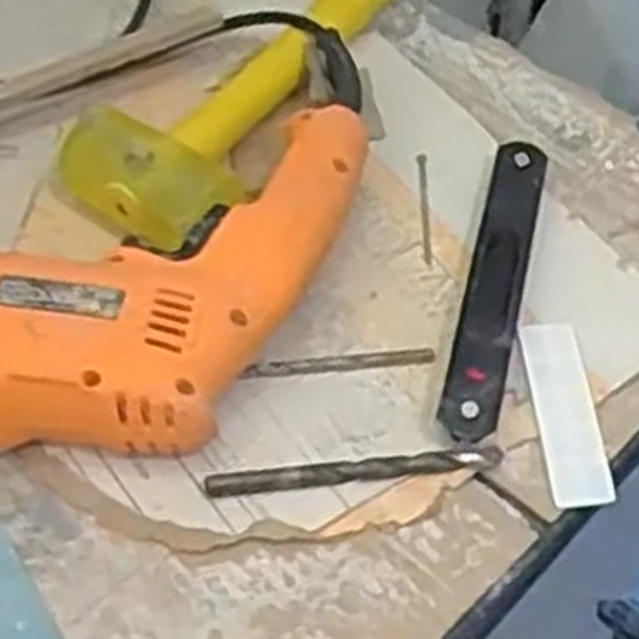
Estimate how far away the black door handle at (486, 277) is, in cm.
59.5
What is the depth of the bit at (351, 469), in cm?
53.6
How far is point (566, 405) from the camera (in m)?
0.565
